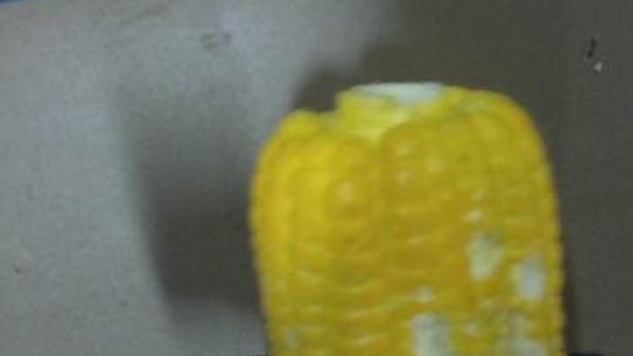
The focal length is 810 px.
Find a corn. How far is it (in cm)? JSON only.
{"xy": [400, 265], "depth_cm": 12.4}
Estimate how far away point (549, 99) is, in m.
0.164
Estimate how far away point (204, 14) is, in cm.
15.9
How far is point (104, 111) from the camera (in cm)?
16.2
